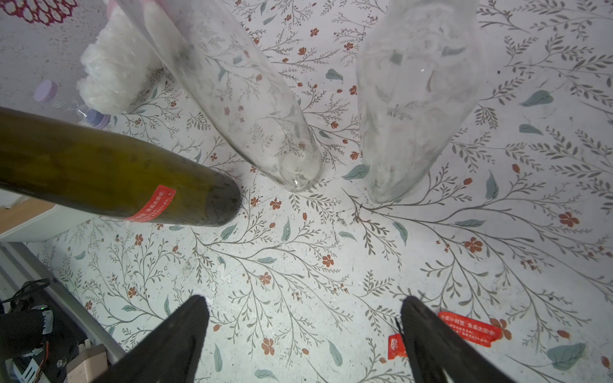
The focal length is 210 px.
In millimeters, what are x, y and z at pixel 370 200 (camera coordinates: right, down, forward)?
(88, 16, 281)

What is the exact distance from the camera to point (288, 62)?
38.4cm

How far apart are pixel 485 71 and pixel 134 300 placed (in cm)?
60.5

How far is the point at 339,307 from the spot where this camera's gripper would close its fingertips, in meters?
0.190

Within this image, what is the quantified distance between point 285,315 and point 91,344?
0.327m

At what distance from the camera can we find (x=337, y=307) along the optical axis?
26.0 centimetres

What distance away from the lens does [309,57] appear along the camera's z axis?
37.4 centimetres

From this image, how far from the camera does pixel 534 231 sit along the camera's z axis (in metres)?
0.227

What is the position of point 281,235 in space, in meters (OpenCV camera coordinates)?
(-0.032, 0.064, 0.303)

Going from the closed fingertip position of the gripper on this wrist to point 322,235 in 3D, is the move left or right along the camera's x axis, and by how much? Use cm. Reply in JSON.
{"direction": "right", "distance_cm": 2.4}

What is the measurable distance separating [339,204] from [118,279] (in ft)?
1.279

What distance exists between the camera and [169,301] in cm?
32.5

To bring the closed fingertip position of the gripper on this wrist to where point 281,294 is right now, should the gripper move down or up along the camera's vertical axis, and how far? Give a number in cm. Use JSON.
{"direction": "down", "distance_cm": 8.1}

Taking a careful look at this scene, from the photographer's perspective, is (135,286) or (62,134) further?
(135,286)

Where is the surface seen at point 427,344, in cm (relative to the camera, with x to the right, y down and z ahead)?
(4.4, 5.3, 7.7)

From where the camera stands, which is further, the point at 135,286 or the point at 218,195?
the point at 135,286

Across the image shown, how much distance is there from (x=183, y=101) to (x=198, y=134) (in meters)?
0.093

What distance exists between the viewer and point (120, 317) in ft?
1.122

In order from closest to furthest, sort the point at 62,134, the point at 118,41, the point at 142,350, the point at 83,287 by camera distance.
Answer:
the point at 142,350
the point at 62,134
the point at 118,41
the point at 83,287

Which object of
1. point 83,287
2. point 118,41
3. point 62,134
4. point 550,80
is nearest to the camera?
point 62,134

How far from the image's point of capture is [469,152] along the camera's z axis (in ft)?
0.867

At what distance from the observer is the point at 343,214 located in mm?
287

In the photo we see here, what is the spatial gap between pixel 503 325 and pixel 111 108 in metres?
0.684

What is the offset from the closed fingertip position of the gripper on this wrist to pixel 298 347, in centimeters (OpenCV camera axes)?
(-0.6, 13.1, 16.5)

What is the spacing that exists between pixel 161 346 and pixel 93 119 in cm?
61.3

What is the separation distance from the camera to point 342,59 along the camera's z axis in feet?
1.159

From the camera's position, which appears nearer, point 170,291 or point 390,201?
point 390,201
